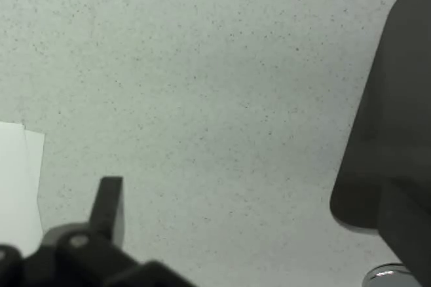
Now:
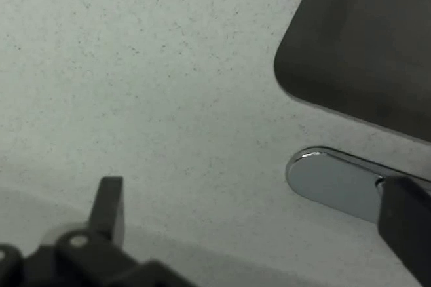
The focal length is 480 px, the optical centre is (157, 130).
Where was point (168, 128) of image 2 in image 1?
[247, 269]
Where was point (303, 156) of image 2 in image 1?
[378, 274]
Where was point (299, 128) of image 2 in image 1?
[365, 252]
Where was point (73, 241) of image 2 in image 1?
on the gripper
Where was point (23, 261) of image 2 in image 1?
on the gripper
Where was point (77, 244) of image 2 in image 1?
on the gripper
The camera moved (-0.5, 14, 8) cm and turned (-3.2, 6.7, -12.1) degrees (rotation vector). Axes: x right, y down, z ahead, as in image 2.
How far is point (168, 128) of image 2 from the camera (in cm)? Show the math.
Match in image 1: (247, 269)
Lens distortion: small
Corrected for the turn = (247, 269) rotated by (3.2, -6.7, 12.1) degrees = (162, 249)
Disparity in y = 249 - 128 = 121 px
Pixels from centre = 249 - 130 = 119 px
Depth = (focal length * move down - pixels from centre * move ahead) / disparity = (480 * 14 - 119 * 8) / 121 = (6720 - 952) / 121 = 5768 / 121 = 47.7 cm
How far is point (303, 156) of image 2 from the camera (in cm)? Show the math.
Match in image 1: (378, 274)
Lens distortion: small
Corrected for the turn = (378, 274) rotated by (3.2, -6.7, 12.1) degrees = (281, 275)
Disparity in y = 275 - 156 = 119 px
Pixels from centre = 275 - 130 = 145 px
Depth = (focal length * move down - pixels from centre * move ahead) / disparity = (480 * 14 - 145 * 8) / 119 = (6720 - 1160) / 119 = 5560 / 119 = 46.7 cm
